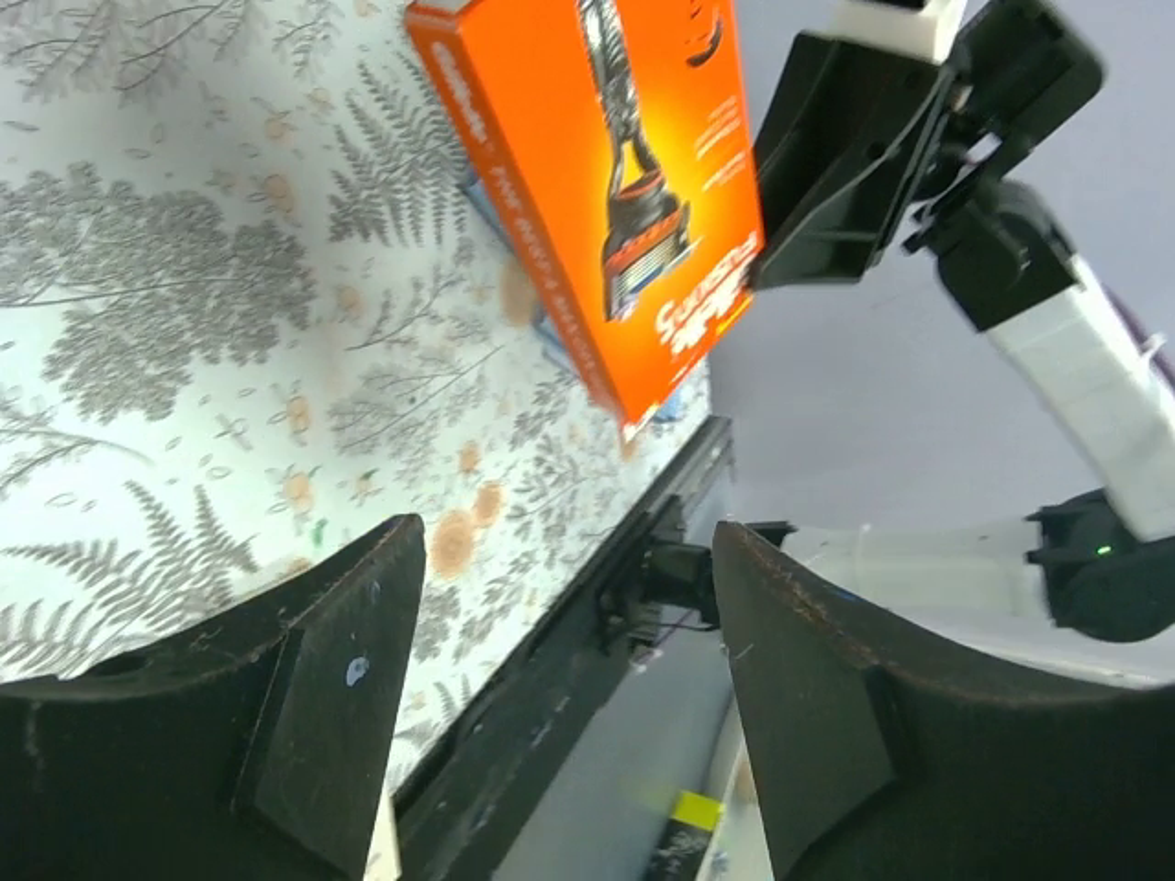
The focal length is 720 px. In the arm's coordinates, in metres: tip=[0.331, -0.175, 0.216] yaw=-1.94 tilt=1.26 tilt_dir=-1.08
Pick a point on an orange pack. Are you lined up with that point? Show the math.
Orange pack: pixel (597, 111)
Going straight down, the gripper lands at: (40, 480)
Error right in the picture ~ 0.064 m
Error up in the picture ~ 0.112 m
Picture right, in the arm's axes = (cos(yaw), sin(yaw)) = (cos(-1.94), sin(-1.94)) = (-0.361, -0.933)
Picture up, in the arm's axes = (-sin(yaw), cos(yaw)) = (0.933, -0.361)
Move = error right * picture right + error up * picture up = 0.064 * (-0.361, -0.933) + 0.112 * (0.933, -0.361) = (0.081, -0.100) m
Goal = tip + move = (0.331, -0.175) + (0.081, -0.100) = (0.412, -0.275) m
Distance to move = sqrt(0.081**2 + (-0.100)**2) = 0.129 m
Lined up (within 0.02 m)? 0.129 >= 0.02, so no
